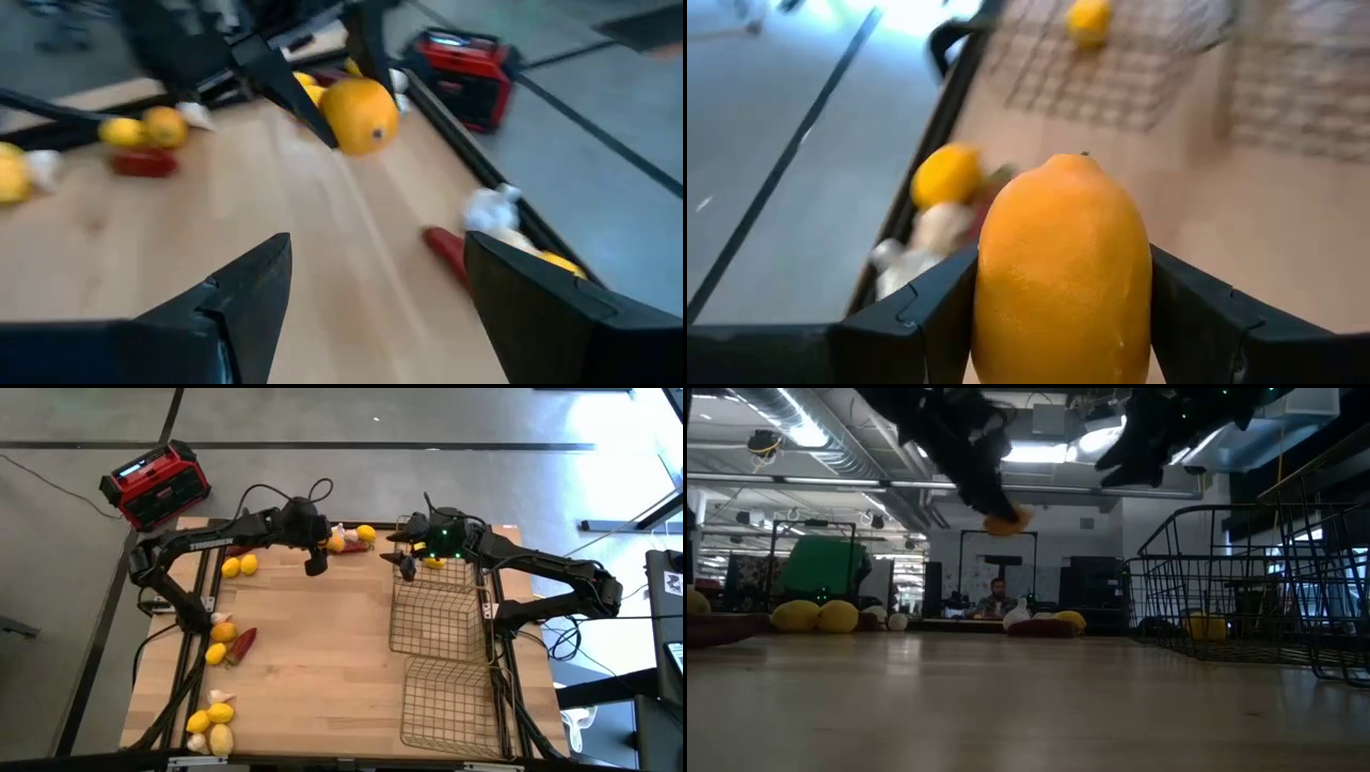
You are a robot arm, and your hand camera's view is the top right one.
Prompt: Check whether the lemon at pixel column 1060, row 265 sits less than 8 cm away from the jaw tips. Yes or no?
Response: Yes

